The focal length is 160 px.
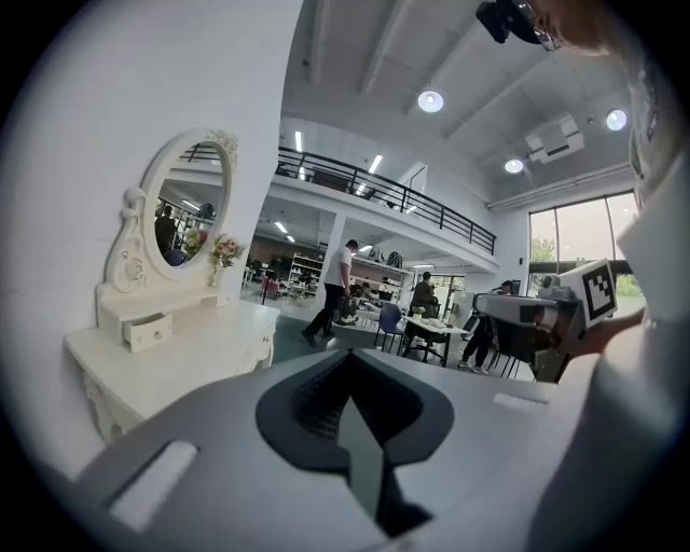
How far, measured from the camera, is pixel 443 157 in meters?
3.649

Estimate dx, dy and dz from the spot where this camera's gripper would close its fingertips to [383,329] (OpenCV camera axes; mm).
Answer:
(613, 867, 2524)

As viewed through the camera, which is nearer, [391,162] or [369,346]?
[369,346]

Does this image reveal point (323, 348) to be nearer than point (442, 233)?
Yes

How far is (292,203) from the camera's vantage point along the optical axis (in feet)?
10.632

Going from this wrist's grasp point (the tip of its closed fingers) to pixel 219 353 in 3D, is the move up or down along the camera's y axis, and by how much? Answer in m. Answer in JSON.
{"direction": "down", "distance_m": 0.195}

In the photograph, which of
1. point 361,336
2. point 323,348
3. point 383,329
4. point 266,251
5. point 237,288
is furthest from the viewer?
point 266,251

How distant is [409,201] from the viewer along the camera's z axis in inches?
149.92

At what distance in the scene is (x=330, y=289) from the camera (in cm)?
246.8

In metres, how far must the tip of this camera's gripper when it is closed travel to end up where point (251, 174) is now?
1.252

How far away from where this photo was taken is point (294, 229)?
5.017 metres

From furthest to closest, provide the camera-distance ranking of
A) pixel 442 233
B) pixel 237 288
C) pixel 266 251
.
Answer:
pixel 266 251 → pixel 442 233 → pixel 237 288

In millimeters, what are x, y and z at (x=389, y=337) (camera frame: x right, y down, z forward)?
(860, 1256, 3060)

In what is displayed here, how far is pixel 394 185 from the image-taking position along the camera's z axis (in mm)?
3664

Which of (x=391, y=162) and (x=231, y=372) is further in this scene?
(x=391, y=162)

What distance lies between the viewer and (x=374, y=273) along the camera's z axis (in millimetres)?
4395

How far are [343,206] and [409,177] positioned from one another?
2.798 meters

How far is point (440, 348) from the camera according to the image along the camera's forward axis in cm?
284.2

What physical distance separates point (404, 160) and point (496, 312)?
17.778 ft

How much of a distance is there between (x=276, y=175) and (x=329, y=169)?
3.876 feet

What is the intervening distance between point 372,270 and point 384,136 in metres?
3.697

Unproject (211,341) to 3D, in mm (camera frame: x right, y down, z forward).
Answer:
(-468, 231, 448)

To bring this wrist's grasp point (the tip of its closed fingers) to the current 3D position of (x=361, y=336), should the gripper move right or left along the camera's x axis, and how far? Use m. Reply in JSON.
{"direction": "right", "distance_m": 0.293}

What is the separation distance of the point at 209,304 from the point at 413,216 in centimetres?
432.7

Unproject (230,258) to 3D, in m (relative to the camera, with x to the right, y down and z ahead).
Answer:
(-0.627, -0.091, 0.767)

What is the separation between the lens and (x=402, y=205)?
12.266 feet

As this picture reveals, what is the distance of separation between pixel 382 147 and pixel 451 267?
433.5 cm
